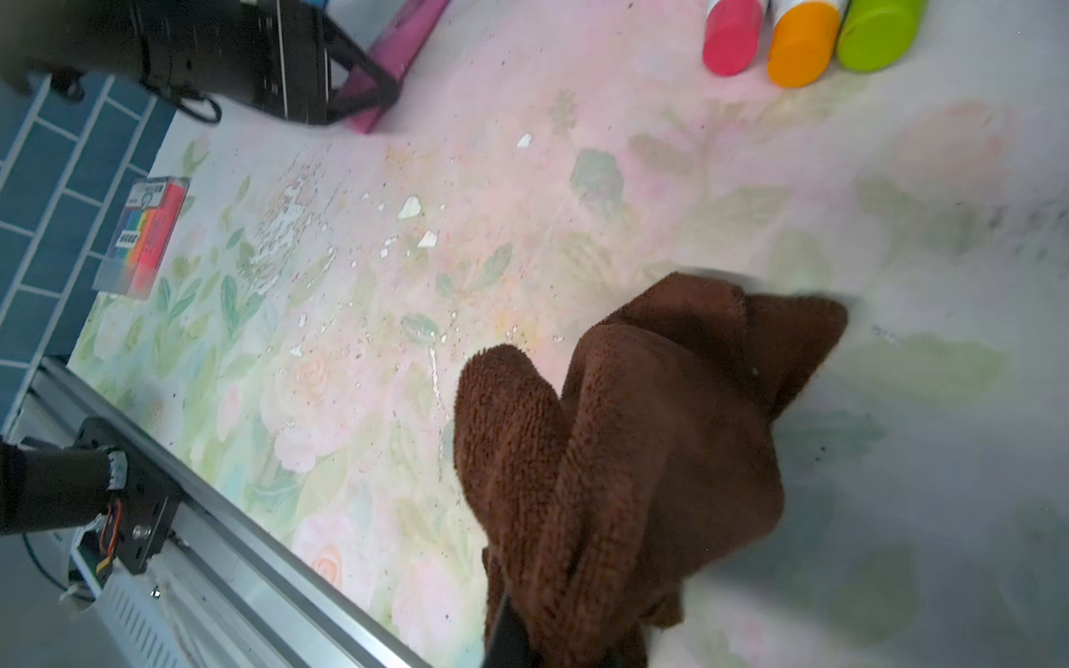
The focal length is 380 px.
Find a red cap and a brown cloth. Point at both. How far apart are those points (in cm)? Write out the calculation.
Red cap: pixel (725, 40), depth: about 19.5 cm
Brown cloth: pixel (710, 363), depth: about 16.3 cm
Difference across the image: about 15.7 cm
Depth difference = 19.5 - 16.3 = 3.2 cm
Total distance = sqrt(difference across the image^2 + depth difference^2) = sqrt(15.7^2 + 3.2^2) = 16.0 cm
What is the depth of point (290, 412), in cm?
29.1
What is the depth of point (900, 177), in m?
0.17
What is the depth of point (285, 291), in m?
0.32
